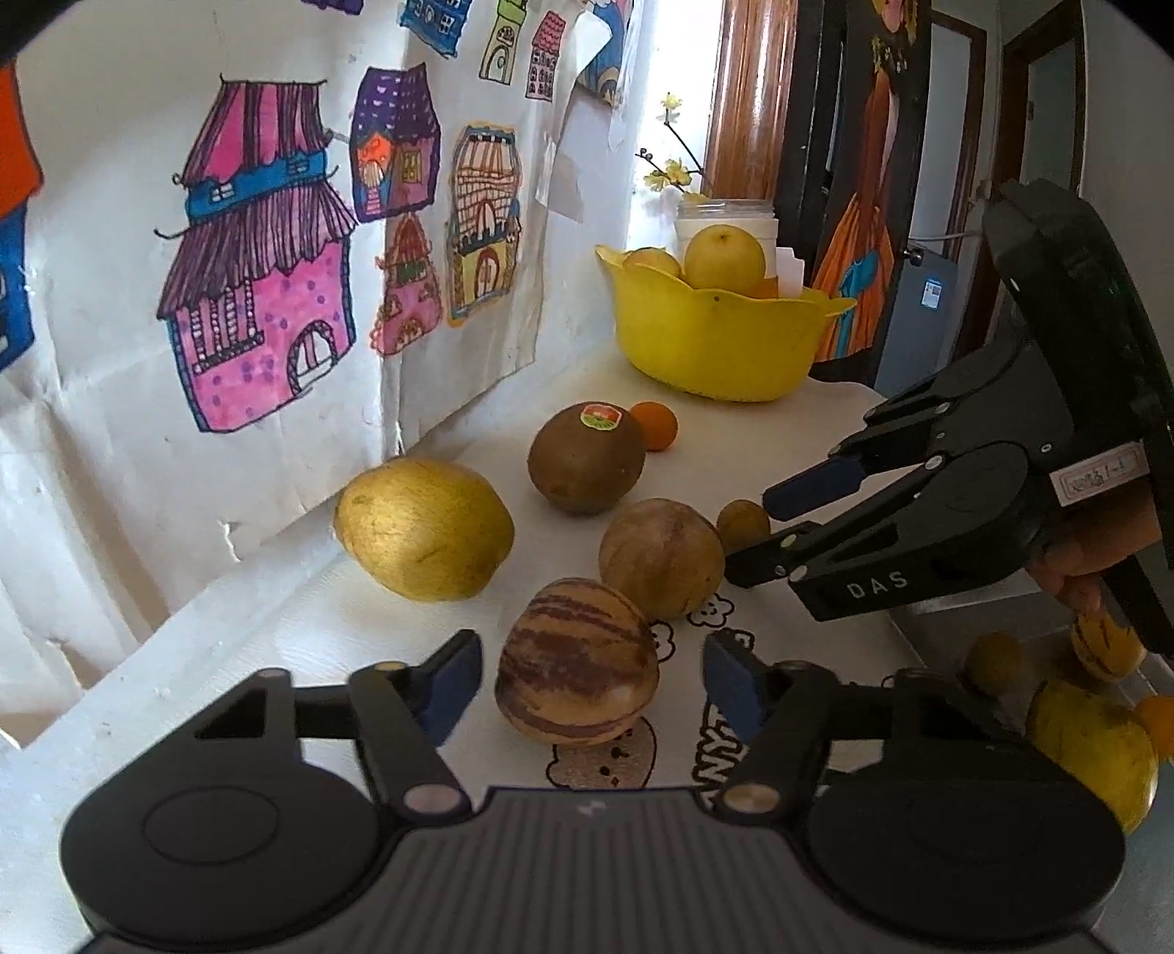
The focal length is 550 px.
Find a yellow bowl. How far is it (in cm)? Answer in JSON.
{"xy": [723, 346], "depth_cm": 36.8}
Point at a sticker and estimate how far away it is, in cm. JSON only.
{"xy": [596, 415], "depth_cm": 25.3}
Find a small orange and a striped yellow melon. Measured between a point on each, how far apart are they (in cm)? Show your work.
Small orange: pixel (658, 419), depth: about 33.1 cm
Striped yellow melon: pixel (577, 671), depth: about 13.5 cm
Difference across the image: about 10.6 cm
Depth difference = 33.1 - 13.5 = 19.6 cm
Distance = sqrt(difference across the image^2 + depth difference^2) = sqrt(10.6^2 + 19.6^2) = 22.3 cm
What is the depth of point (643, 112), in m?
0.405
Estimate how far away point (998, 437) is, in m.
0.135
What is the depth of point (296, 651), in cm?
16.7
